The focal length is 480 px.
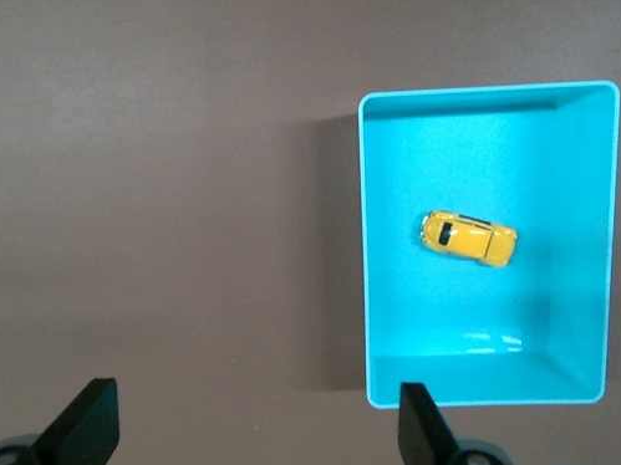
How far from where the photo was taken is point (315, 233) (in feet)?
1.887

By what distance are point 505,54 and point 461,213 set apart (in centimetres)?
18.4

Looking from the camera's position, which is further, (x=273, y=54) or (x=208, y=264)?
(x=208, y=264)

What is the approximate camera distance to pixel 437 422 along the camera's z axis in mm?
125

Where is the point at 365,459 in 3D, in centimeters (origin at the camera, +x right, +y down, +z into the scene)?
(7.0, 29.3, 63.0)

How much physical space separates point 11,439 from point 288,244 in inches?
18.13

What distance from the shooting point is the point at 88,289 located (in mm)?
593

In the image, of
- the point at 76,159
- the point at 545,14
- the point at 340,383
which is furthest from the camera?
the point at 340,383

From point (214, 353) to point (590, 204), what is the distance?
452 millimetres

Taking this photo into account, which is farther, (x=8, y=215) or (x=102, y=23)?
(x=8, y=215)

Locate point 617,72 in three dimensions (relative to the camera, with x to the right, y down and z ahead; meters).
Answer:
(0.340, -0.177, 0.534)

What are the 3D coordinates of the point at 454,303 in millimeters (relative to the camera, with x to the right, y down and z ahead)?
(173, 86, 588)

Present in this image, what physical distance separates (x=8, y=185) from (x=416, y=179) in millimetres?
491

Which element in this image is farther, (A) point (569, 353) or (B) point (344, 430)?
(B) point (344, 430)

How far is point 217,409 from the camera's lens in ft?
2.036

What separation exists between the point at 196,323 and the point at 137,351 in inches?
3.38

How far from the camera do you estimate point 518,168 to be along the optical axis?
0.555 meters

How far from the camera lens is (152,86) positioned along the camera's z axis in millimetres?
545

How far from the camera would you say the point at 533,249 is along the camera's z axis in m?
0.572

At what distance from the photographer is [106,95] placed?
548 millimetres

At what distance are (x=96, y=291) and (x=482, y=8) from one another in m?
0.561

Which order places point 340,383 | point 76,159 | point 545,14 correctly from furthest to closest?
1. point 340,383
2. point 76,159
3. point 545,14

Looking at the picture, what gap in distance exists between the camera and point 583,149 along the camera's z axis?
19.08 inches
